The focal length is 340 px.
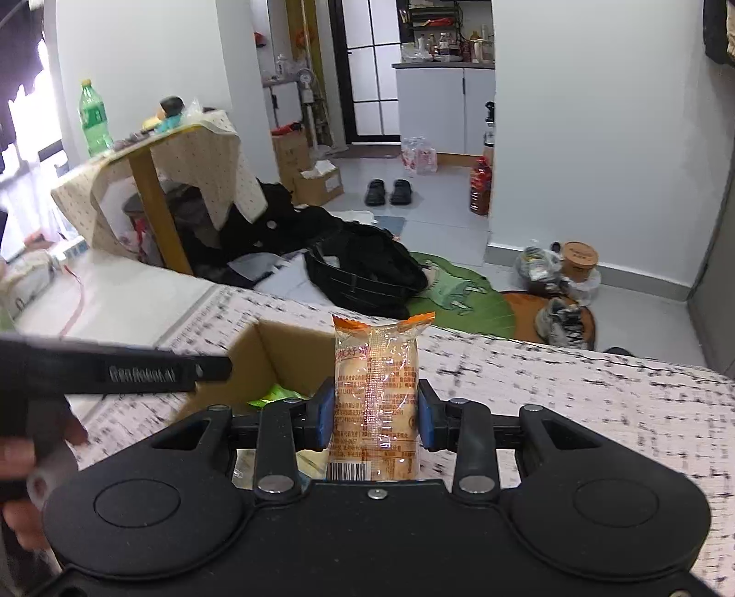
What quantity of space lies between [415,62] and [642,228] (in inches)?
70.55

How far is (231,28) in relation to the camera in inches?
42.95

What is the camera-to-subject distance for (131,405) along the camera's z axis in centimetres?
34.3

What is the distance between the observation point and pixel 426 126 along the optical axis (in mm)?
2166

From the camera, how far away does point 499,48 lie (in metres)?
0.83

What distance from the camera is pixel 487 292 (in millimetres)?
1154

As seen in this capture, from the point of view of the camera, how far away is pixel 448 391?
330mm

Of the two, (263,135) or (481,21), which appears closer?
(263,135)

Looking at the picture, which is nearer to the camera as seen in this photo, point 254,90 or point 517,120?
point 517,120

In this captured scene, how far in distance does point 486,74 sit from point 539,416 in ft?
7.70

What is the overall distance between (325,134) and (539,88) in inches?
93.75

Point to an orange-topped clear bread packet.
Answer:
[377,391]

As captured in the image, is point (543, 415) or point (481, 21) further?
point (481, 21)

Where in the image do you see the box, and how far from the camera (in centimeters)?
(276, 349), 31.4 centimeters

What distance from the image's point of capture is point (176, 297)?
0.52 m

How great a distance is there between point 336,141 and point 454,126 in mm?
1224

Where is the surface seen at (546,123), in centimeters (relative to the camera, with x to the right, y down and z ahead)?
(55.8, -59.1, 92.0)

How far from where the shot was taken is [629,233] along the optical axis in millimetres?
989

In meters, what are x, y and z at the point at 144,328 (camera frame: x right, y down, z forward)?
(-0.378, 0.041, 0.464)
